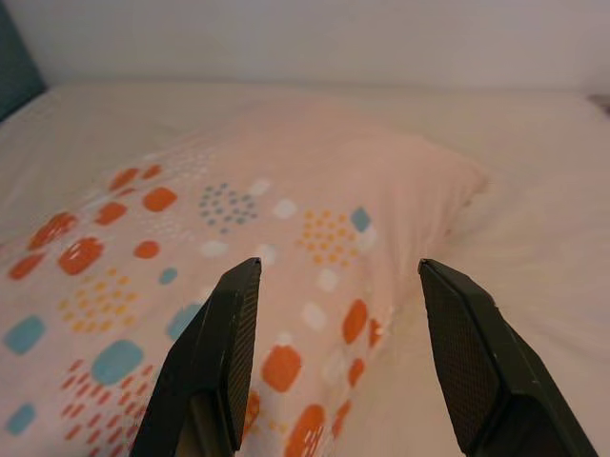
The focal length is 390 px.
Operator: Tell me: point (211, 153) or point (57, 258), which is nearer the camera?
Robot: Point (57, 258).
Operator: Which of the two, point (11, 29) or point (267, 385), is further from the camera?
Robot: Point (11, 29).
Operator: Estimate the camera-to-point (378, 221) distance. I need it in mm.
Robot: 360 millimeters.
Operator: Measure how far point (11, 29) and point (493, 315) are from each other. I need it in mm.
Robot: 1008 millimeters.
